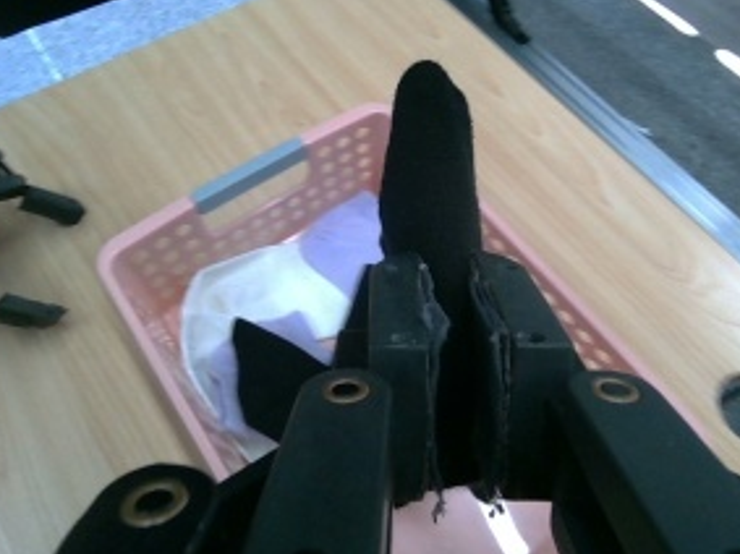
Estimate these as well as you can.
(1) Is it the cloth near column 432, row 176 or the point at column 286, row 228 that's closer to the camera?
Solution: the cloth near column 432, row 176
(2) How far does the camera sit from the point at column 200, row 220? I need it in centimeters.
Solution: approximately 35.9 centimeters
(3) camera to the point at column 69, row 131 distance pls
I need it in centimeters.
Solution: approximately 47.5 centimeters
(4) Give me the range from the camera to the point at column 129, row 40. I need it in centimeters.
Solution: approximately 133.5 centimeters
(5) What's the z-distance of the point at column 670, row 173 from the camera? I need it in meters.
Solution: approximately 1.185 meters
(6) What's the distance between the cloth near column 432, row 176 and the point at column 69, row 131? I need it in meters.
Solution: approximately 0.445 meters
